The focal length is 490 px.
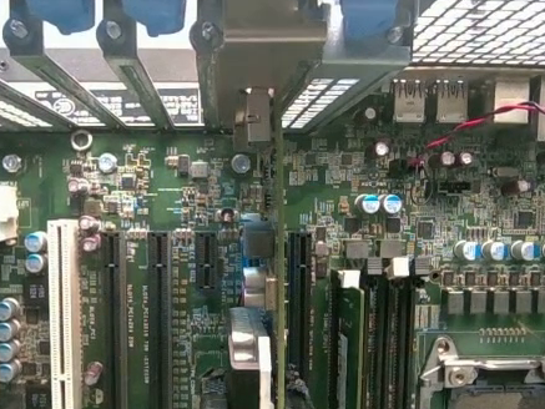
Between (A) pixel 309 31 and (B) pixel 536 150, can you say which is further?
(B) pixel 536 150

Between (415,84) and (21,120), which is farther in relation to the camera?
(415,84)

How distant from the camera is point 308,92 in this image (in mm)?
141

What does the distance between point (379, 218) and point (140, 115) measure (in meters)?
0.11

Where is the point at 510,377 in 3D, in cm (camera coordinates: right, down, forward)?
(10.9, 8.0, 23.0)

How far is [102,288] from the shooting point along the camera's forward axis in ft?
0.69

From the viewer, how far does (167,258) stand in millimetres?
211

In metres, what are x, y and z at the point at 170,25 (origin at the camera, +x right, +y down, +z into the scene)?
(-0.021, -0.037, 0.102)

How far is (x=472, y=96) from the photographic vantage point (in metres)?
0.22

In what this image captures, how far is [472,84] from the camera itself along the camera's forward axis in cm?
21.2

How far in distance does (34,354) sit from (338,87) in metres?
0.17

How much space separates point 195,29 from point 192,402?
0.17 meters

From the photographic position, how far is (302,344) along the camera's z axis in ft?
0.71

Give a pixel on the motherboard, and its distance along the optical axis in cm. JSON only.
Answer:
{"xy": [203, 311], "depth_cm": 21.6}

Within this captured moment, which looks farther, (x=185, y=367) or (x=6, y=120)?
(x=185, y=367)

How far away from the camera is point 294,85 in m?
0.14

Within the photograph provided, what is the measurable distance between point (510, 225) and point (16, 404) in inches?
9.18

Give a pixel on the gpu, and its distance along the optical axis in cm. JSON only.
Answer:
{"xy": [251, 367], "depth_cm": 12.8}

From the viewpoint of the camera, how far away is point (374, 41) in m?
0.11
